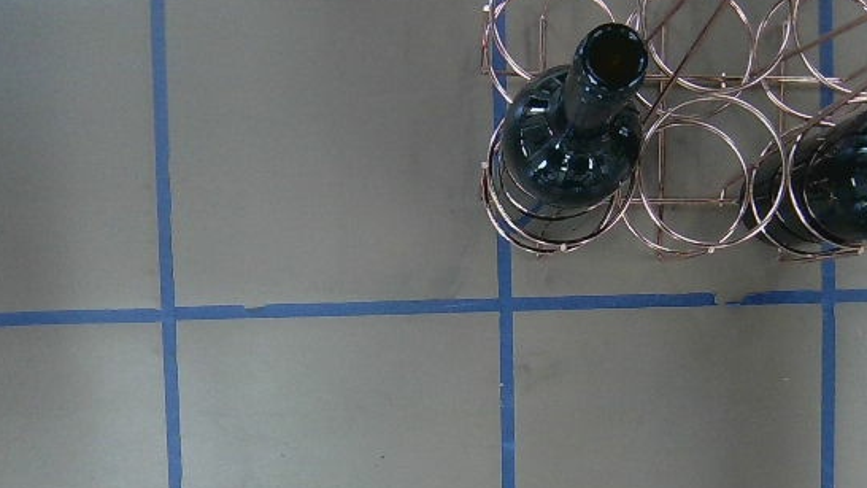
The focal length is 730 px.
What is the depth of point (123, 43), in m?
0.519
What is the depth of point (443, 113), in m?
0.526
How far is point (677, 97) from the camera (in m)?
0.528
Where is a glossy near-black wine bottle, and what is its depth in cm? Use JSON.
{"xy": [570, 131], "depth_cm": 33.9}
